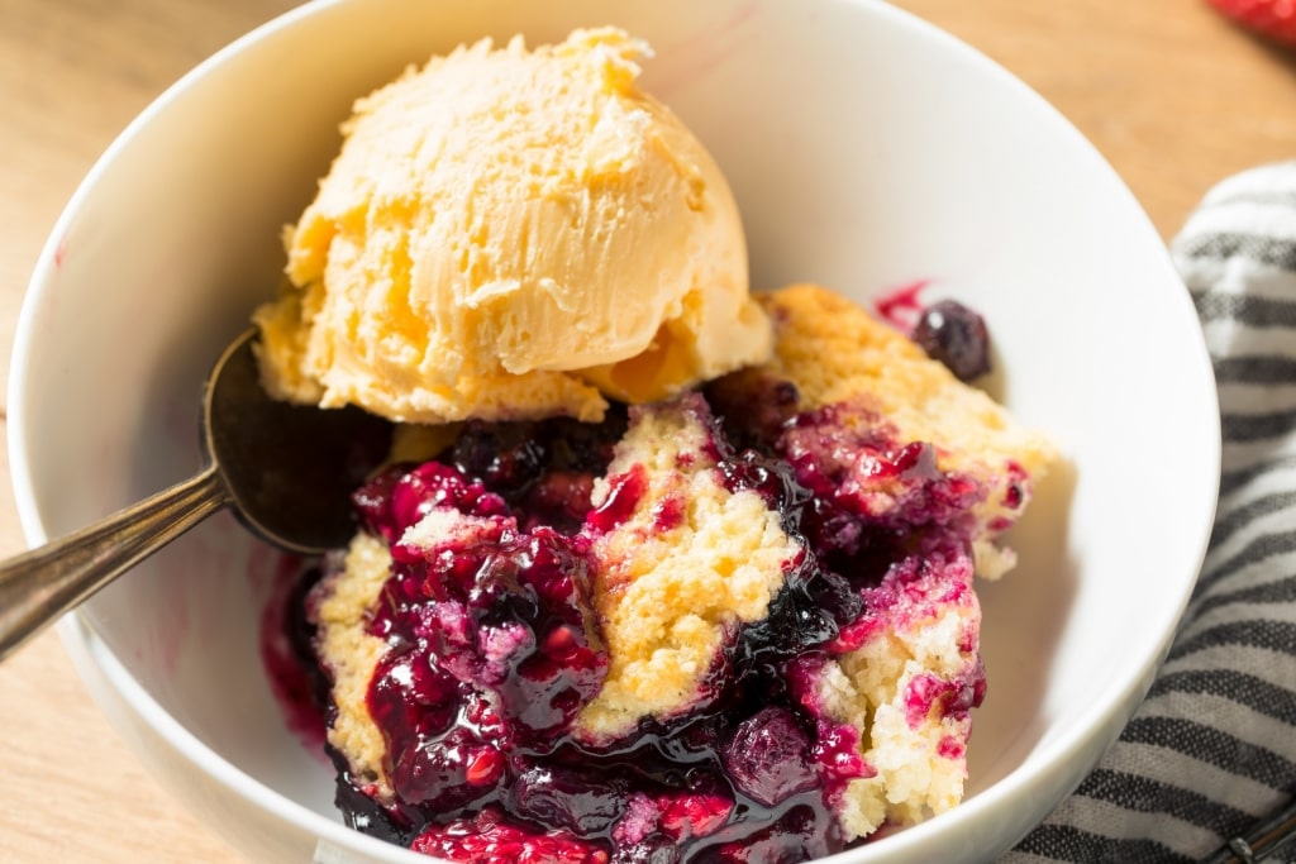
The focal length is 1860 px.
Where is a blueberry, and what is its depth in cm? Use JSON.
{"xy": [956, 338], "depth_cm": 23.8}
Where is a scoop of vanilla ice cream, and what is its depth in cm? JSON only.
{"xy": [511, 247], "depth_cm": 21.3}
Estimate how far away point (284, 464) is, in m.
0.229
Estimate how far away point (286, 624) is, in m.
0.234
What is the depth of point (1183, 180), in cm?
27.3
